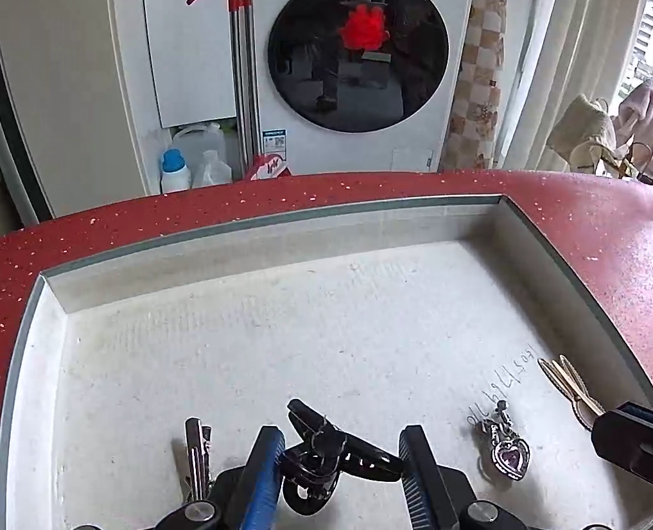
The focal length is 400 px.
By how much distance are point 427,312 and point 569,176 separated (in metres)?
0.276

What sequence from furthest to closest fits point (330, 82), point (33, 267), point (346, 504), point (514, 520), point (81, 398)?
point (330, 82) → point (33, 267) → point (81, 398) → point (346, 504) → point (514, 520)

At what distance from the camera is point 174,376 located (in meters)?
0.175

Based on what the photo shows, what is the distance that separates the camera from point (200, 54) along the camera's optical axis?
920 millimetres

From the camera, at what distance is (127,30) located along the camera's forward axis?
655mm

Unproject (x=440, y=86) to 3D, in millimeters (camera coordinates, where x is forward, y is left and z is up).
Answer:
(1077, -329, 551)

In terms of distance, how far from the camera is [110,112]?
68.3 cm

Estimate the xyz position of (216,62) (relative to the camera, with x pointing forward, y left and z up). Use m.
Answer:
(0.947, 0.296, 0.559)

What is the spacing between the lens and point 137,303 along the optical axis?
209 mm

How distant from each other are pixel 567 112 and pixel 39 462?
1.043m

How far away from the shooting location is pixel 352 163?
1.213m

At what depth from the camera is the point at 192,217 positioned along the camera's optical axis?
27.6cm

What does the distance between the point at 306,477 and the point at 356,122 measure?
1.129 metres

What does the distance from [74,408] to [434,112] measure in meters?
1.207

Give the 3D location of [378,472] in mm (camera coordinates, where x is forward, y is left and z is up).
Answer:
(105, -15, -61)

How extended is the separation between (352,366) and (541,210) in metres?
0.230

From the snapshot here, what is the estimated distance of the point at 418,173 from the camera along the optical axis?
1.081 ft

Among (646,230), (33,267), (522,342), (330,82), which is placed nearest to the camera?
(522,342)

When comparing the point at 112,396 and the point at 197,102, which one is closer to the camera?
the point at 112,396

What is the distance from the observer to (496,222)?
9.75 inches

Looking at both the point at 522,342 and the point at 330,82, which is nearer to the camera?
the point at 522,342

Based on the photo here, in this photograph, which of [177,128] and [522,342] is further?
[177,128]

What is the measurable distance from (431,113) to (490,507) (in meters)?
1.224
